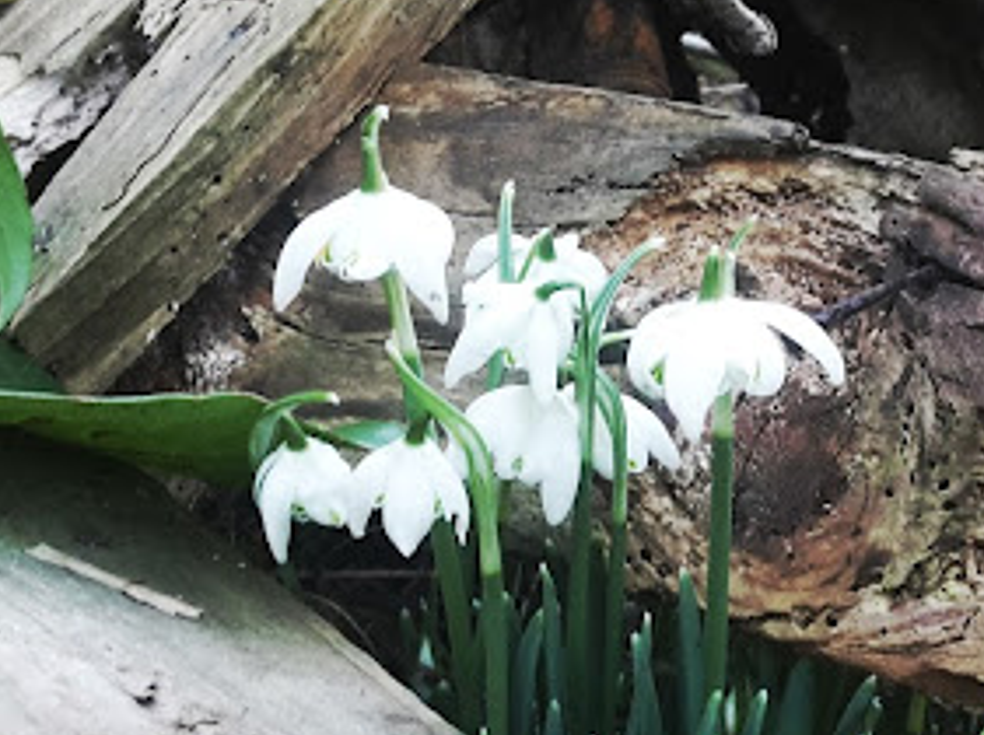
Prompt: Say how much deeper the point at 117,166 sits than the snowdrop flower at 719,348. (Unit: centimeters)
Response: approximately 13.4 cm

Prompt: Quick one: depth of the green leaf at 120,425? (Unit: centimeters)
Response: approximately 58.3 cm

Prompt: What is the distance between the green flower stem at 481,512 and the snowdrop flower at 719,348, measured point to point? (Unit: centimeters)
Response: approximately 6.2 cm

